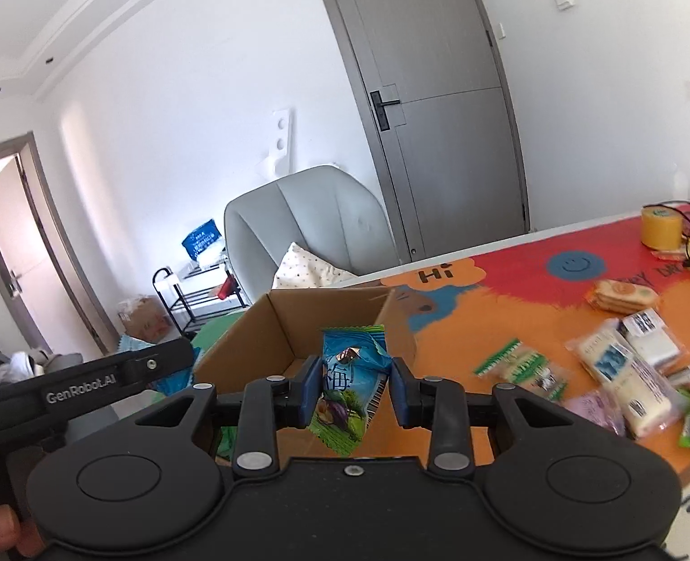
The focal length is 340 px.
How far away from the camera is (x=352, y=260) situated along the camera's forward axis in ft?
3.338

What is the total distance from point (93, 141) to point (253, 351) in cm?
252.6

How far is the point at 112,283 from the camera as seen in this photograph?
2330 millimetres

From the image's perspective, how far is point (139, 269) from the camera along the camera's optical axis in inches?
89.10

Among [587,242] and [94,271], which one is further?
[94,271]

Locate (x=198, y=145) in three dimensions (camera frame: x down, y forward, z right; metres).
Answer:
(-0.831, 1.823, -0.903)

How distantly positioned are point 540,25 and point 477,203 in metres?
1.136

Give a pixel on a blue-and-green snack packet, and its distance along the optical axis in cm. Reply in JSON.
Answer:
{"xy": [351, 383], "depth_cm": 12.7}

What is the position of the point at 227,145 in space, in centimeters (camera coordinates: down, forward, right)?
(-80.6, 181.8, -70.6)

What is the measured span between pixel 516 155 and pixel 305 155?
124.1cm

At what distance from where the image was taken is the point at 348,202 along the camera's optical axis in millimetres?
974

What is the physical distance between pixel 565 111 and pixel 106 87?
2731 millimetres

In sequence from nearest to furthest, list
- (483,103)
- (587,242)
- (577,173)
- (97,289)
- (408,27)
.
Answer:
(587,242)
(577,173)
(408,27)
(483,103)
(97,289)

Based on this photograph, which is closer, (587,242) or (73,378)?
(73,378)

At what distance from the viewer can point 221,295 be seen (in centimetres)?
197.8

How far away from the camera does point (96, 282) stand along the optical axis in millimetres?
2209

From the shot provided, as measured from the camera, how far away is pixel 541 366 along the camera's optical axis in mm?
258

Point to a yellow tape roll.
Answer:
[660, 227]

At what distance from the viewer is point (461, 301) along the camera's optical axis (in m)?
0.427
